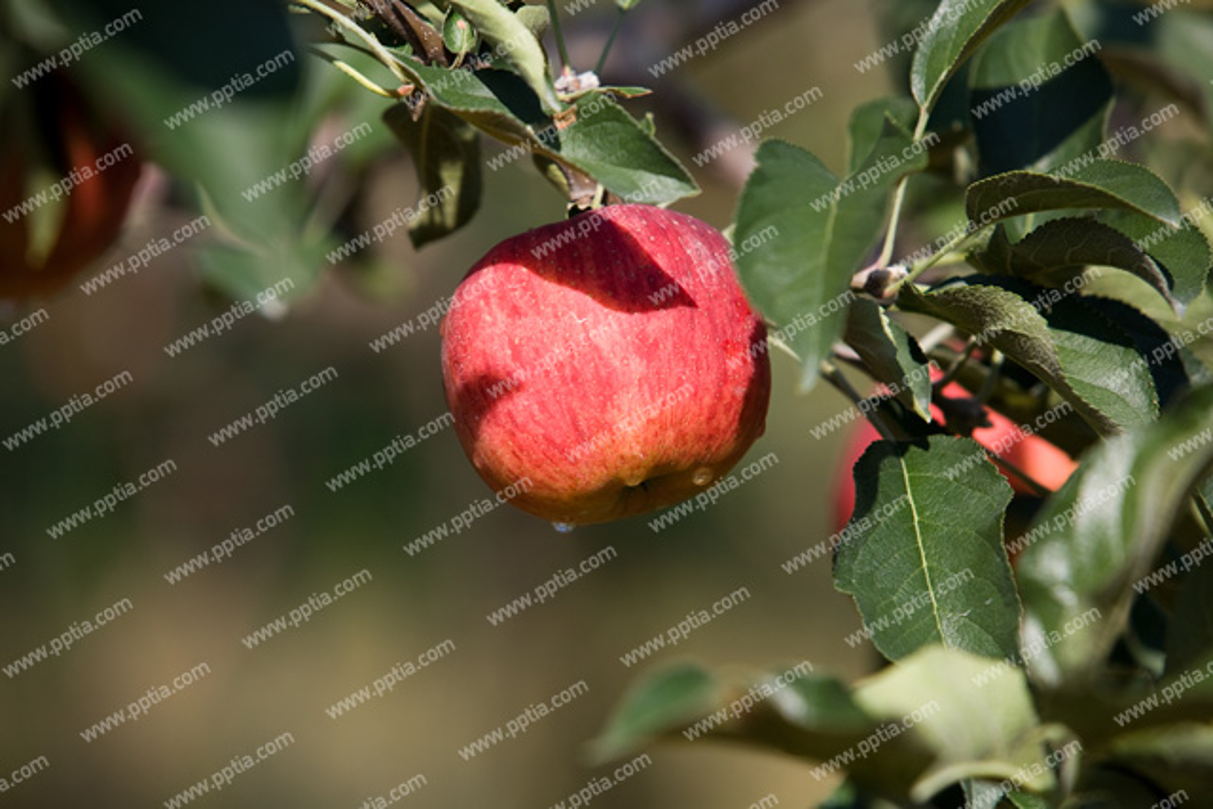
The real-world width of the red apple at (x=605, y=364) is close to 8 cm.
The picture puts the red apple at (x=605, y=364) at a depth of 44 cm.
